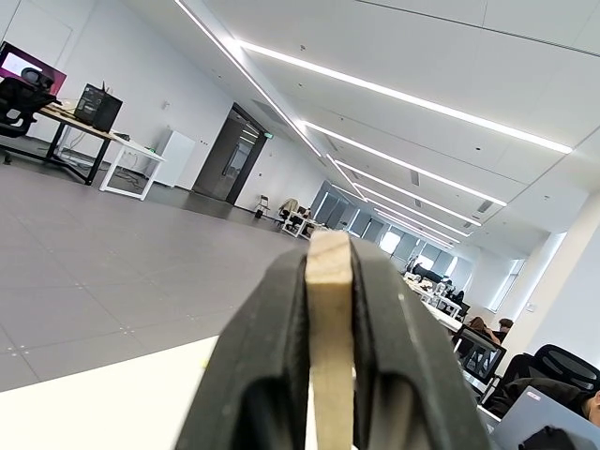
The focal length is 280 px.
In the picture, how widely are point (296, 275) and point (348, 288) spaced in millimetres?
14

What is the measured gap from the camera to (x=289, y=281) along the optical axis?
0.236 feet

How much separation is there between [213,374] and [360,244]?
50mm

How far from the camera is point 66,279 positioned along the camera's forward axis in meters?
1.61

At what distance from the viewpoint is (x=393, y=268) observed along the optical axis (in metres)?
0.07

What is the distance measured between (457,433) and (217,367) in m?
0.04

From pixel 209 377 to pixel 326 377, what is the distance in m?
0.04

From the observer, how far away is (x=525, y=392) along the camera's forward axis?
883 mm

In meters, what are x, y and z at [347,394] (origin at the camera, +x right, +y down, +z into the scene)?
(0.009, 0.048, 0.088)

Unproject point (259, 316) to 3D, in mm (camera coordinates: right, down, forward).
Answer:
(-13, 17, 64)

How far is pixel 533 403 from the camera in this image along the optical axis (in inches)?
34.12

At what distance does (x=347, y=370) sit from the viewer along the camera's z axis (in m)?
0.09

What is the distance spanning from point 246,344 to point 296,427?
2.1cm

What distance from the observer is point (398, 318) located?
6.1 centimetres

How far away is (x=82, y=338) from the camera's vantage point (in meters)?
1.32

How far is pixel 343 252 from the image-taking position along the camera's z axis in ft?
0.27

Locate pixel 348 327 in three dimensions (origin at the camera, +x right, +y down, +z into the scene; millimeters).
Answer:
(9, 24, 78)
